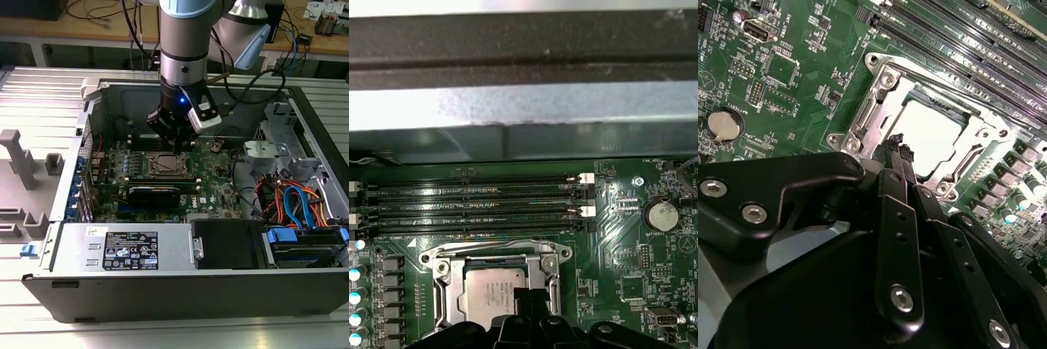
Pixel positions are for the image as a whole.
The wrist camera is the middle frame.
Query: the round silver coin battery at 661,213 how wide
Result: about 23 millimeters
Query: How far apart, point to point, are the grey square at 488,287 and the round silver coin battery at 661,213?
Result: about 124 millimeters
Query: Say the depth of the round silver coin battery at 661,213.
Result: about 191 millimeters
Query: In this picture, how far from the camera is the grey square at 488,287?
Result: about 185 millimeters
